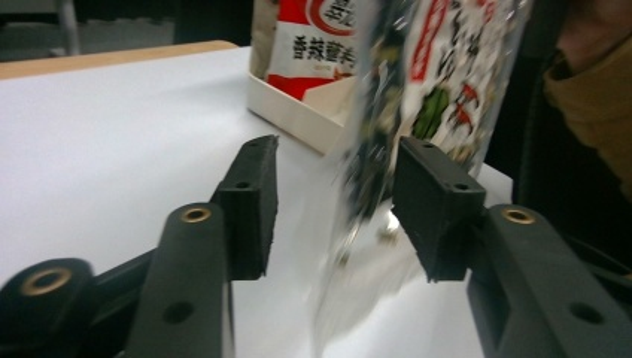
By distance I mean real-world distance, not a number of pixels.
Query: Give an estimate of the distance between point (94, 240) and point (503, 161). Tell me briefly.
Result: The distance of point (94, 240) from point (503, 161) is about 54.7 cm.
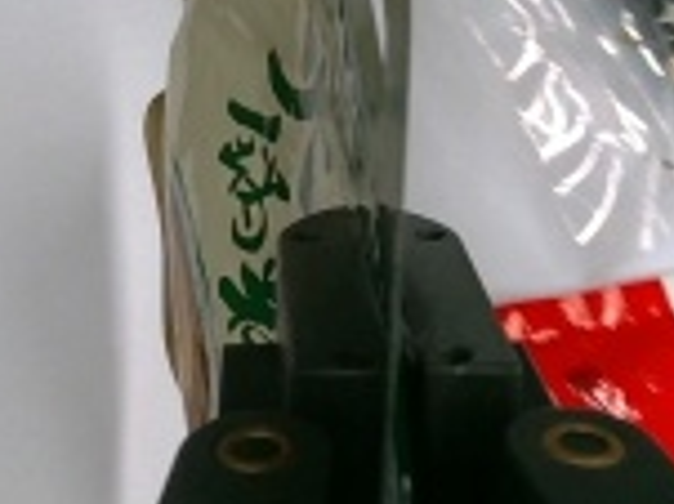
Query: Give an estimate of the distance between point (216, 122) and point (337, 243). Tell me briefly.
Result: The distance of point (216, 122) from point (337, 243) is about 6.1 cm.
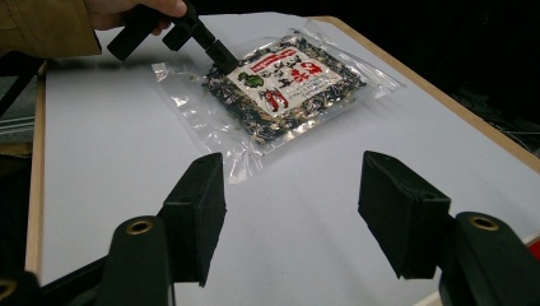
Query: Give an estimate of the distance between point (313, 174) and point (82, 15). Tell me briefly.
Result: The distance of point (313, 174) from point (82, 15) is about 29.8 cm.
